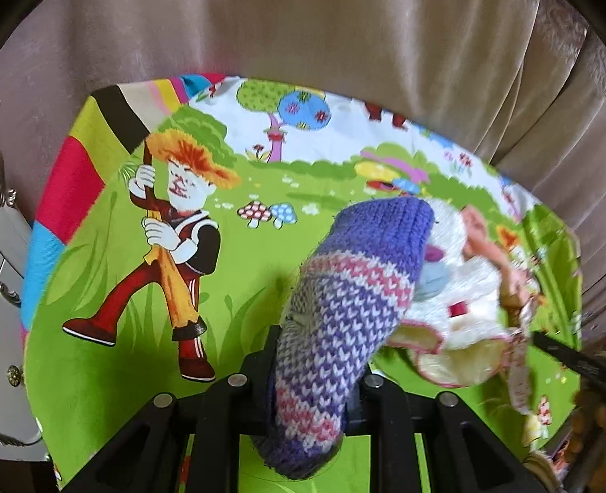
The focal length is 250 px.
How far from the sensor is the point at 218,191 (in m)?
0.278

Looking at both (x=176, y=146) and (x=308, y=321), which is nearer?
(x=308, y=321)

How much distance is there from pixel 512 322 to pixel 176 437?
39.5 centimetres

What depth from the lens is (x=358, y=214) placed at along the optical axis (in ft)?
0.367

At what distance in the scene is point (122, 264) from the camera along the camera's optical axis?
0.511 feet

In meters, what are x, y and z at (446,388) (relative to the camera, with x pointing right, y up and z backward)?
(0.139, -0.133, -0.181)

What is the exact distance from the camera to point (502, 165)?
49.9 cm

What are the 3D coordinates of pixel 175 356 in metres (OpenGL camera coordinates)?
(-0.096, -0.081, -0.156)

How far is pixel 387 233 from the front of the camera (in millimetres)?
94

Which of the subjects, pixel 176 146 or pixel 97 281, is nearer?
pixel 97 281

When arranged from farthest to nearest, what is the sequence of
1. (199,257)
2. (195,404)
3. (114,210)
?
(199,257) > (114,210) > (195,404)

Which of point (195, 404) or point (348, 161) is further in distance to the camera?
point (348, 161)

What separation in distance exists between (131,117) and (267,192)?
0.185m

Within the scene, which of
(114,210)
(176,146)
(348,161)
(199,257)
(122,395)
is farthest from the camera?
(348,161)

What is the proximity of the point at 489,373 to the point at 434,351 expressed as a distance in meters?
0.084

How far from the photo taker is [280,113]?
0.418 metres

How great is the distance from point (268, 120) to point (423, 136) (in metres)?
0.331

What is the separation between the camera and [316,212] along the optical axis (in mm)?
292

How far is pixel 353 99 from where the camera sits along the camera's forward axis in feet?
1.409

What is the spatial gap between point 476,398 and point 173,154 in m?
0.423

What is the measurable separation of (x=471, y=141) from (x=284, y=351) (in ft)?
2.123

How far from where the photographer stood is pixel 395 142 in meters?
0.456

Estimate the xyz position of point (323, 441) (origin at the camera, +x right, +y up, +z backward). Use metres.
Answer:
(0.006, -0.058, -0.057)
